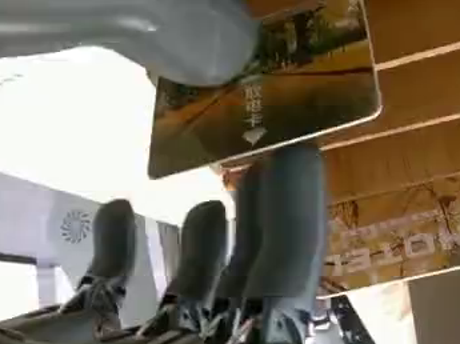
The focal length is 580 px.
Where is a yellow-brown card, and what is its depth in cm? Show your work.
Position in the image: (267, 87)
Endpoints: (154, 115), (372, 53)
Size in pixels = sqrt((372 - 154)**2 + (115 - 53)**2) = 227 px
True size ~ 5.5 cm
Distance from the camera = focal length * true size / size in pixels = 580 * 5.5 / 227 = 14.1 cm
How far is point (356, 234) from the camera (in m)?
0.202
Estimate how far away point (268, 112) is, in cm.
13.5
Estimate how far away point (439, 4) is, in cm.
15.7
